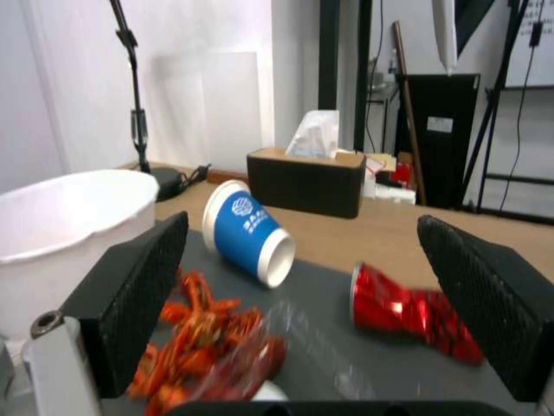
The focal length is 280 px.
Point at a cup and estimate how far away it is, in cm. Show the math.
Location: (249, 231)
Edges: (207, 203), (293, 259)
Apparent size = sqrt((293 - 207)**2 + (259 - 203)**2) = 103 px
Real size ~ 13.3 cm
Depth = focal length * real size / apparent size = 280 * 13.3 / 103 = 36.2 cm
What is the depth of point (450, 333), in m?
0.264
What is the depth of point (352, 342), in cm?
29.5
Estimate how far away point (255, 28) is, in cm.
61.1
